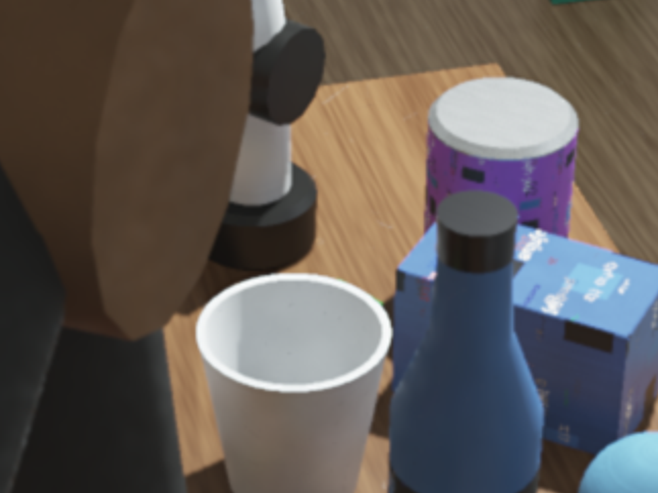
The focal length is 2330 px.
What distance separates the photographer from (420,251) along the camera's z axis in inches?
43.87

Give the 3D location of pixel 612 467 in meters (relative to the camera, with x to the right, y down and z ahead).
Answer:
(0.122, 0.096, 1.006)

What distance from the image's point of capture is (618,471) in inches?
39.47

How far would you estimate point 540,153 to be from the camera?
1126 millimetres

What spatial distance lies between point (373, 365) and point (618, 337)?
0.120m

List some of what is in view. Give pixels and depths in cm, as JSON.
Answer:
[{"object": "cup", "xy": [294, 426], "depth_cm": 102.3}, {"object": "bottle", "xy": [463, 477], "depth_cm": 89.4}]

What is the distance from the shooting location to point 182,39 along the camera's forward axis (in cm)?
52.2

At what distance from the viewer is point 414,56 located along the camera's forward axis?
274.5cm

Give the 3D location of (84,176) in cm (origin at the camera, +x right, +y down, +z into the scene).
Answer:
(-5.1, -1.5, 48.7)

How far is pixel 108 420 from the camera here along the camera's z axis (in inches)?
23.05

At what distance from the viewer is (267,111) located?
1.165 meters

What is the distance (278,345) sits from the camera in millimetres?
1089
